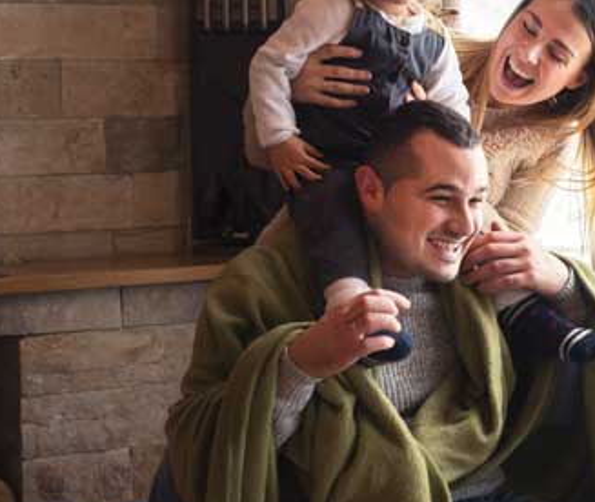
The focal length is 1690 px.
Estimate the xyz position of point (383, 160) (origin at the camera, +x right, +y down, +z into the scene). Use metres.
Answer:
(0.14, -0.14, 2.69)

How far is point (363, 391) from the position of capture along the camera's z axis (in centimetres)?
263

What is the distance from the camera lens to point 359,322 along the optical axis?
2.42m

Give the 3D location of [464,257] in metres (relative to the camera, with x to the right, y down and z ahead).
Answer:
(0.28, 0.01, 2.80)

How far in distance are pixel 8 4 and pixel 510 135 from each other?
179 cm

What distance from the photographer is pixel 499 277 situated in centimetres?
280

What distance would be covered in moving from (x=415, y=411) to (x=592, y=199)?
1.94 feet

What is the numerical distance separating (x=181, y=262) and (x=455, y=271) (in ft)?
5.58

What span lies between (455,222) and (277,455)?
1.49 feet

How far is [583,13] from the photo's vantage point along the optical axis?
2940 mm

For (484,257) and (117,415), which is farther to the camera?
(117,415)

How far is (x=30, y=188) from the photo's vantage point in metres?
4.48

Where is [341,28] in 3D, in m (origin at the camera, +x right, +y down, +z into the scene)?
(0.08, -0.41, 3.07)

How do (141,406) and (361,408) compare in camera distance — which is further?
(141,406)

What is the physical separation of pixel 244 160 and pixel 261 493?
6.96ft

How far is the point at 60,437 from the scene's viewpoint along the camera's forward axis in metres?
4.07

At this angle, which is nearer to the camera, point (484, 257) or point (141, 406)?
point (484, 257)

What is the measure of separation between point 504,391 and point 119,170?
2.00 meters

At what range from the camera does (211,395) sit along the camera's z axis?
105 inches

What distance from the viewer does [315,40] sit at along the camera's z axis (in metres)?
3.07

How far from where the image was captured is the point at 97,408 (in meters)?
4.09
